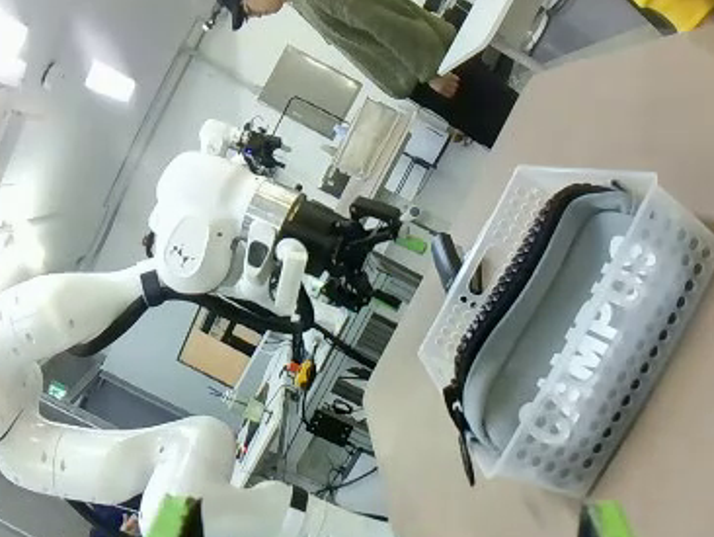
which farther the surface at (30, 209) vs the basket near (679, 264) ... The surface at (30, 209).
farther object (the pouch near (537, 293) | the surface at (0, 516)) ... The surface at (0, 516).
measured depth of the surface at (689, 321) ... 0.42 m.
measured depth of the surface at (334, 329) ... 2.35 m.
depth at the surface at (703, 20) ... 0.59 m.
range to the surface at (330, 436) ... 2.38 m.
